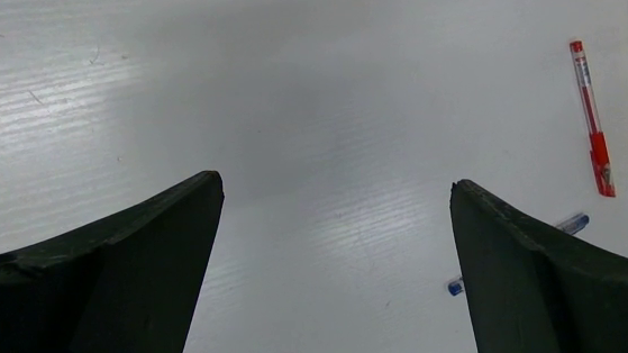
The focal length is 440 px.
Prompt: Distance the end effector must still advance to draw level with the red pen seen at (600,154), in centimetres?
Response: 15.1 centimetres forward.

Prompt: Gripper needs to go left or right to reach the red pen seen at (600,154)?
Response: Right for the red pen seen at (600,154).

